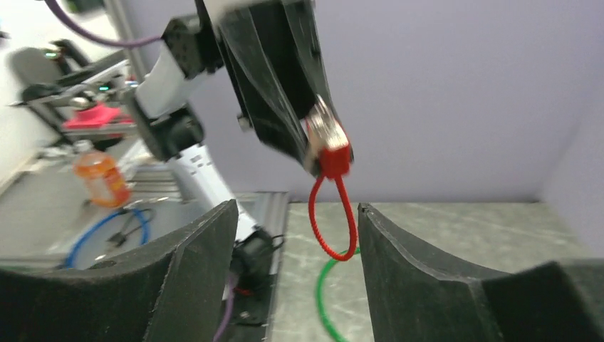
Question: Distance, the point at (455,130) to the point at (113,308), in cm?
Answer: I get 82.0 centimeters.

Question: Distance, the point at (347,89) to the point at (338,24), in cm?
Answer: I get 14.1 centimeters.

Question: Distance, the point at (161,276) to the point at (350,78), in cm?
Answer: I get 67.7 centimeters.

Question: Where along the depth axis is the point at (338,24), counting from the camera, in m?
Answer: About 0.632 meters.

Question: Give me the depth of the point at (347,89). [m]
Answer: Depth: 0.711 meters.

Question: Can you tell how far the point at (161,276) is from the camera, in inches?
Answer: Close to 2.9 inches.

